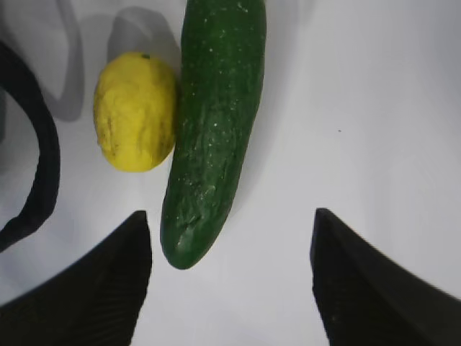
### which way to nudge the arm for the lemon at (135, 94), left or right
Left

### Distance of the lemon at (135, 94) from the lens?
18.3 cm

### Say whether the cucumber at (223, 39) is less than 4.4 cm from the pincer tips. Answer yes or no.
No

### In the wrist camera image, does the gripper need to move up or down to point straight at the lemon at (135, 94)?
Up

